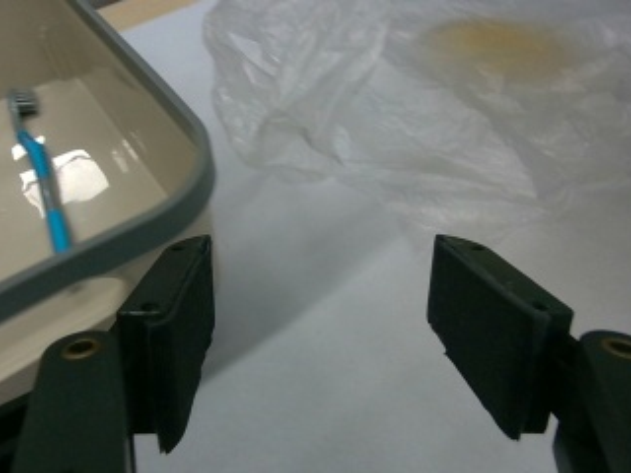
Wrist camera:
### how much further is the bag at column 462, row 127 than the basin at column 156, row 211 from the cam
15.8 cm.

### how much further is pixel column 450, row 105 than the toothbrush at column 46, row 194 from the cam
6.8 cm.

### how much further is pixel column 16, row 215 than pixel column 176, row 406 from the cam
17.0 cm.

